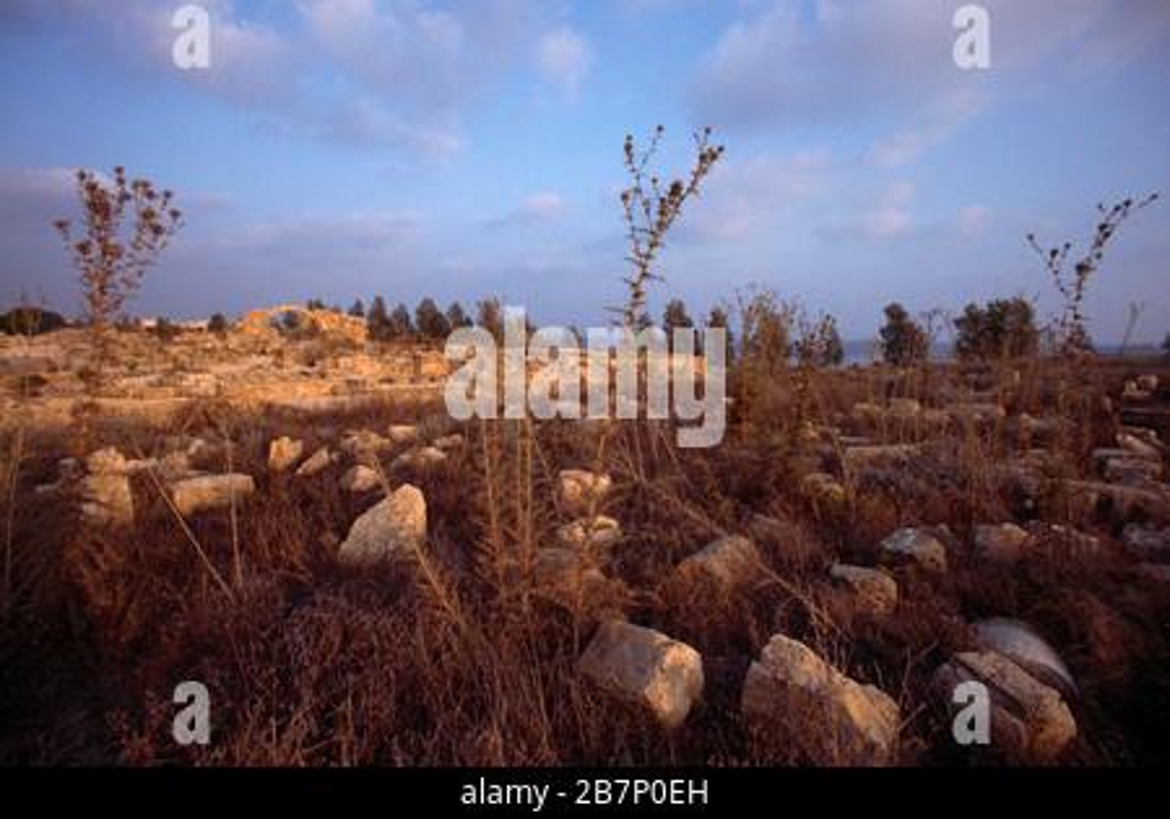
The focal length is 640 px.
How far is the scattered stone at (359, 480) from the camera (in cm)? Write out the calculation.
Endpoints: (341, 478), (382, 478)
True span ≈ 36.2 cm
Span in pixels = 382 - 341 = 41 px
Distance from the camera = focal length * true span / span in pixels = 640 * 36.2 / 41 = 565.1 cm
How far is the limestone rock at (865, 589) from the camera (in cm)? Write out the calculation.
Endpoints: (829, 574), (898, 585)
True span ≈ 38.5 cm
Span in pixels = sqrt((898 - 829)^2 + (585 - 574)^2) = 70 px
Distance from the camera = focal length * true span / span in pixels = 640 * 38.5 / 70 = 352.0 cm
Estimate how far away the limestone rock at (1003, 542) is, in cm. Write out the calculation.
Endpoints: (973, 542), (1033, 542)
True span ≈ 37.7 cm
Span in pixels = 1033 - 973 = 60 px
Distance from the camera = focal length * true span / span in pixels = 640 * 37.7 / 60 = 402.1 cm
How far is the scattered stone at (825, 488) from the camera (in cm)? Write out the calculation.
Endpoints: (803, 480), (846, 494)
True span ≈ 35.8 cm
Span in pixels = sqrt((846 - 803)^2 + (494 - 480)^2) = 45 px
Distance from the camera = focal length * true span / span in pixels = 640 * 35.8 / 45 = 509.2 cm
